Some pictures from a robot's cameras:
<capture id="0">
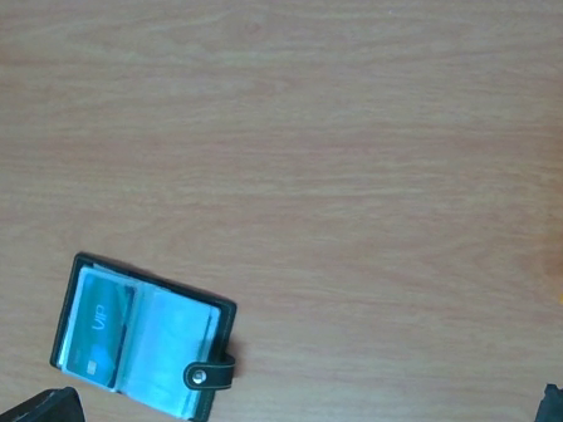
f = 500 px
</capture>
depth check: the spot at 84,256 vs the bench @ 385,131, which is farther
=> I think the spot at 84,256.
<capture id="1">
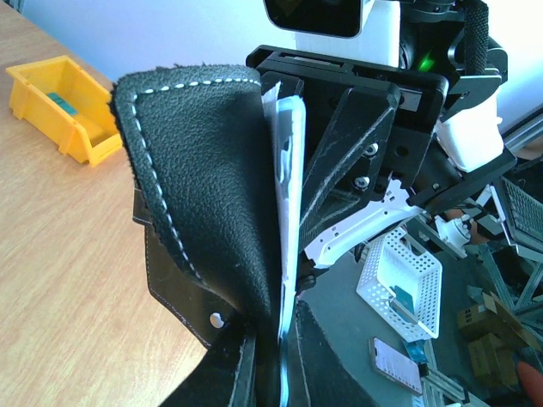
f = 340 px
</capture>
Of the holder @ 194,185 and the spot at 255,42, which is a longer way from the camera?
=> Probably the spot at 255,42.
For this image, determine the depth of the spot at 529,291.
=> Close to 325.3 cm.
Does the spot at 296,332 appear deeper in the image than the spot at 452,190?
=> no
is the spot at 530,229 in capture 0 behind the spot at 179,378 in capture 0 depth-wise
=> no
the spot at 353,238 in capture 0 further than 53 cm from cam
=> no
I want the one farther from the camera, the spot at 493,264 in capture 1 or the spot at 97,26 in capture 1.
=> The spot at 493,264 in capture 1, I'd say.
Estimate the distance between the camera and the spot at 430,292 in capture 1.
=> I'd say 94.4 cm.
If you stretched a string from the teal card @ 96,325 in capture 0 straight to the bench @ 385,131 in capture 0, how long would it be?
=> Roughly 28.8 cm in a straight line.
